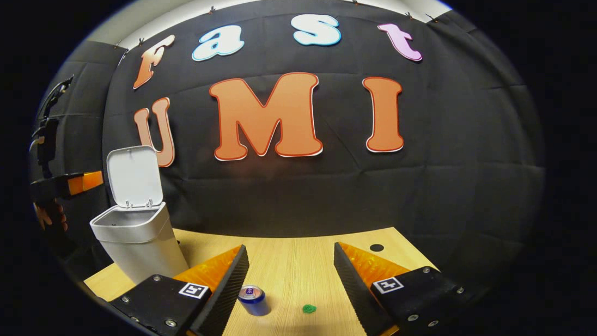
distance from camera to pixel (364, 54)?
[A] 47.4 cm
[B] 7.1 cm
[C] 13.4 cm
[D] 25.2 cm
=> A
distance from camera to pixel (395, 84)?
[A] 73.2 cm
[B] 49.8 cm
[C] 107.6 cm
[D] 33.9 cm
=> B
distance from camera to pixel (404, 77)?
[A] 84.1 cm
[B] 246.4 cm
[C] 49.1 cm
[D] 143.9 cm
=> C
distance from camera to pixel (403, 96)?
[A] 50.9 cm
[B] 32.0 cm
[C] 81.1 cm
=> A
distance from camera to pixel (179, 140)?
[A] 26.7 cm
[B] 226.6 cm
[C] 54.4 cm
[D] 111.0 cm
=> C
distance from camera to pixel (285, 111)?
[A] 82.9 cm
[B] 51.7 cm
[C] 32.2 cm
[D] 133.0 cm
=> B
